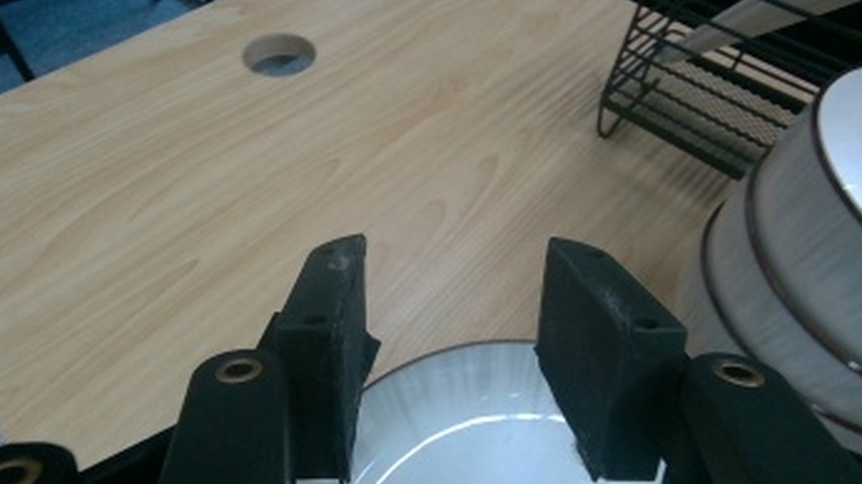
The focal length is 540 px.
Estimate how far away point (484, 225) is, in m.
0.290
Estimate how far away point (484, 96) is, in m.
0.353
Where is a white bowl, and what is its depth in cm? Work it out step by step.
Pixel: (843, 178)
Edge pixels: (843, 78), (843, 348)
Span in the image = 348 - 78 = 270 px
True span ≈ 8.5 cm
Depth = focal length × true span / span in the image = 540 × 8.5 / 270 = 17.0 cm
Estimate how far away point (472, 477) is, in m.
0.204
